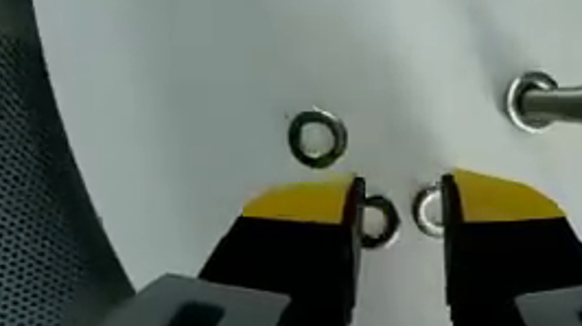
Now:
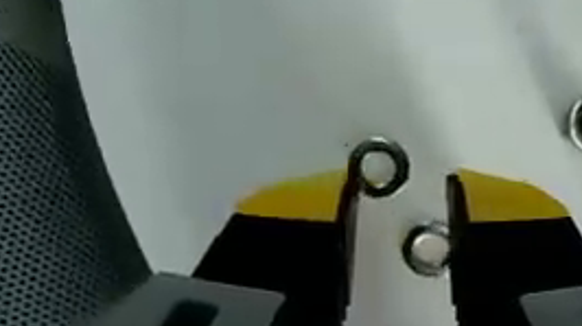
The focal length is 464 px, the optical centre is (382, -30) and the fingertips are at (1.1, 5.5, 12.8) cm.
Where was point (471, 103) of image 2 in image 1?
[412, 80]
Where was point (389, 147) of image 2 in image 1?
[327, 118]
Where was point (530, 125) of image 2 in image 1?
[473, 104]
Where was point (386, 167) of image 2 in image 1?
[325, 138]
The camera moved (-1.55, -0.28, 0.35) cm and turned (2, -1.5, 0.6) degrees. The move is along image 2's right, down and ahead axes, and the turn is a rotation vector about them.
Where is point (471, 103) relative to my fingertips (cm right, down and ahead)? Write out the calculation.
Match in image 1: (412, 80)
Lens distortion: too large to triangulate
Depth by eye ≈ 14.4 cm
Right of the camera ≈ 2.9 cm
Down from the camera ≈ 4.3 cm
From the fingertips = (right, down, depth) − fingertips = (2.9, 4.3, 14.4) − (1.1, 5.5, 12.8) = (1.8, -1.2, 1.6) cm
Would the fingertips close on that exact spot? no
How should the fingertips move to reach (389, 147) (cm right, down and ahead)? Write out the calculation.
Match in image 1: (327, 118)
Lens distortion: small
Corrected for the turn = (327, 118) rotated by (-2, 1.5, -0.6) degrees = (340, 136)
Disparity in x = 340 − 389 = -49 px
Pixels from centre = 340 − 382 = -42 px
Depth = (focal length × move right − pixels from centre × move ahead) ÷ disparity = (464 × (-1.55) − (-42) × 0.35) ÷ (-49) = (-719.2 − (-14.7)) ÷ (-49) = -704.5 ÷ (-49) = 14.4 cm
Right of the camera ≈ 0.2 cm
Down from the camera ≈ 5.8 cm
From the fingertips = (right, down, depth) − fingertips = (0.2, 5.8, 14.4) − (1.1, 5.5, 12.8) = (-0.9, 0.3, 1.6) cm
Would the fingertips close on that exact spot? no
